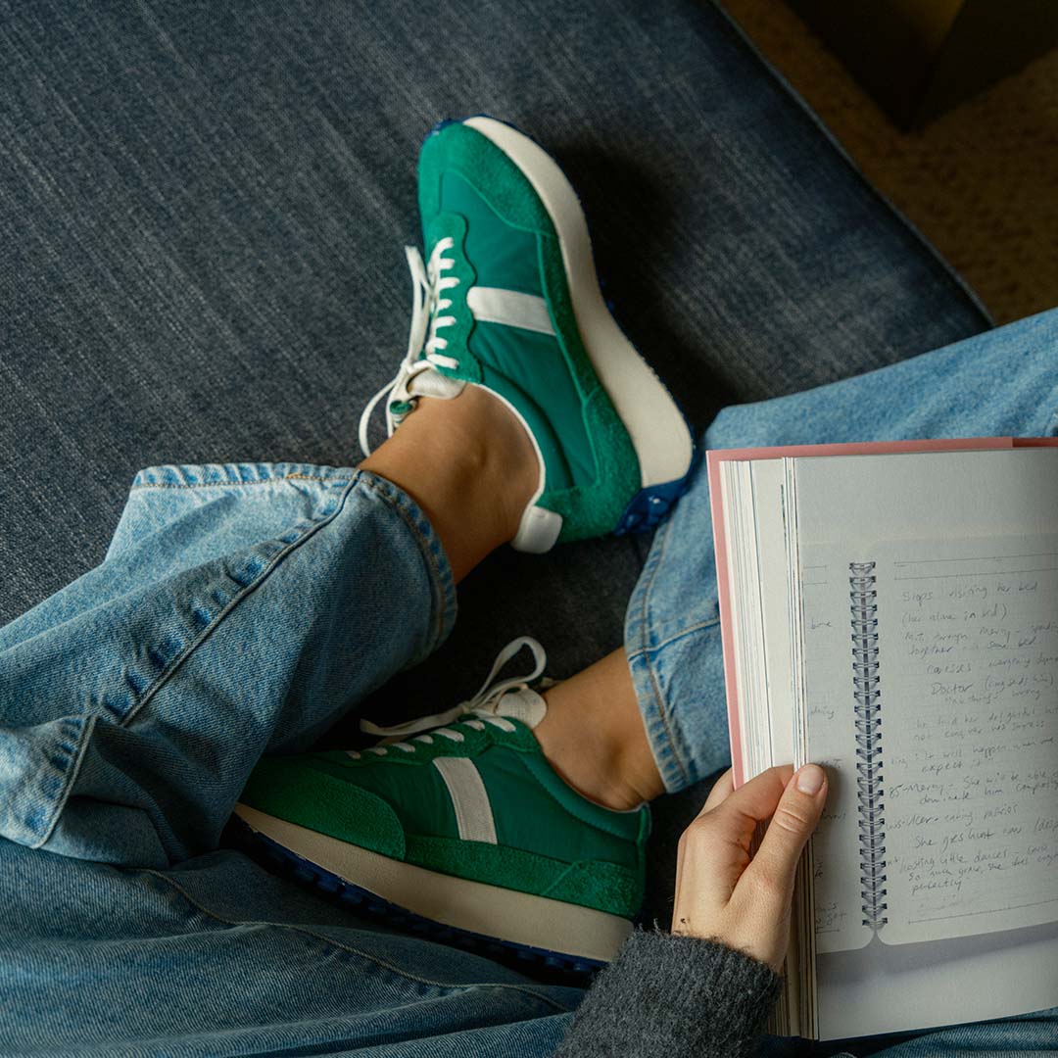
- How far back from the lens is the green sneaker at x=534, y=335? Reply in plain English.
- Roughly 86.6 cm from the viewpoint.
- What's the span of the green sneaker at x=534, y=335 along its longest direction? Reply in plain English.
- It's 26.0 cm long.
